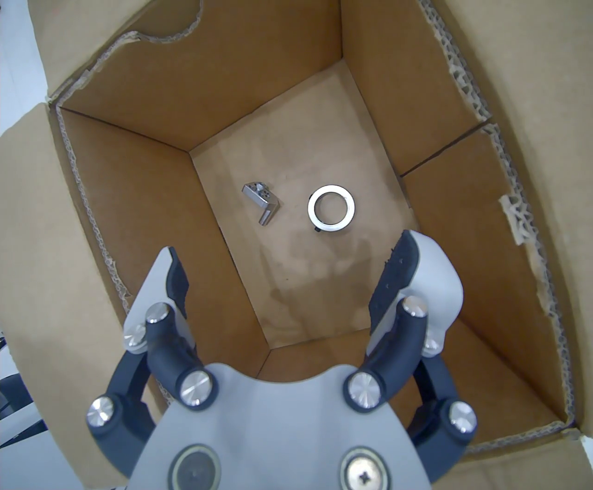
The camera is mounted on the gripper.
Taking depth into account, what's the distance between the surface at column 472, row 245 and the surface at column 316, row 204? A rough figure will do.

15 centimetres.

Who's closer to the camera, the surface at column 316, row 204 or the surface at column 495, row 209?

The surface at column 495, row 209.

In this picture, how far from the camera is the surface at column 431, row 166? A rough figure will do.

15 centimetres.

Depth to the surface at column 472, row 245, please. A rough figure will do.

13 centimetres.

Given the surface at column 67, row 166 and the surface at column 305, row 180, return the one closer to the camera.

The surface at column 67, row 166.

What's the 3D distance the surface at column 431, row 166 to the surface at column 495, row 209? A rough figure will do.

6 centimetres.

